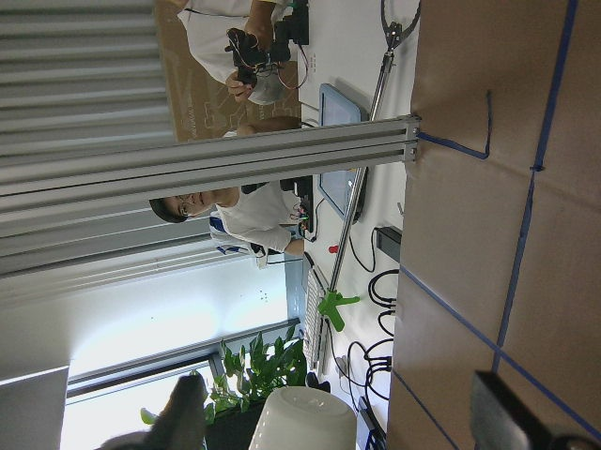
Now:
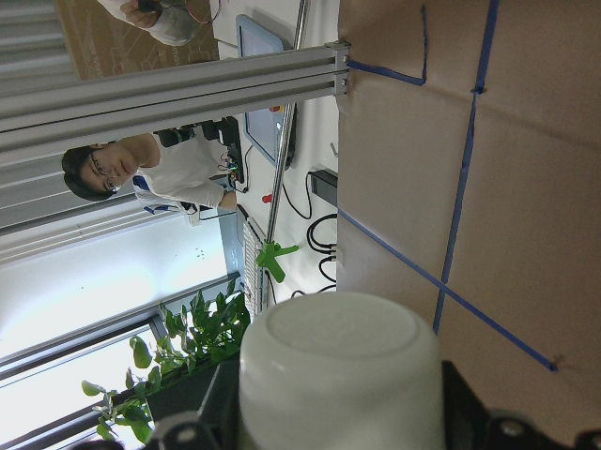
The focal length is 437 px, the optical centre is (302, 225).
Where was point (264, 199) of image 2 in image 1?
[330, 249]
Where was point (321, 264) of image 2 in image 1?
[380, 317]
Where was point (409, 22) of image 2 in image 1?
[475, 104]
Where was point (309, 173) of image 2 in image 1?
[375, 229]
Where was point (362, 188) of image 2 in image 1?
[424, 248]
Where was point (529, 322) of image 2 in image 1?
[583, 395]
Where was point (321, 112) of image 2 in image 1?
[390, 174]
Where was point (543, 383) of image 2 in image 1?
out of view
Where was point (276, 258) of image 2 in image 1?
[337, 307]
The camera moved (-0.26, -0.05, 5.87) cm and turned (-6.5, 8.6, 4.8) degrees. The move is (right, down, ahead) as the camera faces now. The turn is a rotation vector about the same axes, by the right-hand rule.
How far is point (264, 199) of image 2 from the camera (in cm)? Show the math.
Same point in image 1: (330, 249)
Lens distortion: small
Corrected for the turn = (330, 249) rotated by (6.5, -8.6, -4.8) degrees = (264, 200)
Parallax in y = 200 - 199 = 1 px, too small to triangulate
Depth ≈ 114.3 cm
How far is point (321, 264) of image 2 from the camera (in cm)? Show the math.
Same point in image 1: (380, 317)
Lens distortion: small
Corrected for the turn = (380, 317) rotated by (6.5, -8.6, -4.8) degrees = (318, 261)
Parallax in x = 318 - 321 = -3 px, too small to triangulate
Depth ≈ 90.9 cm
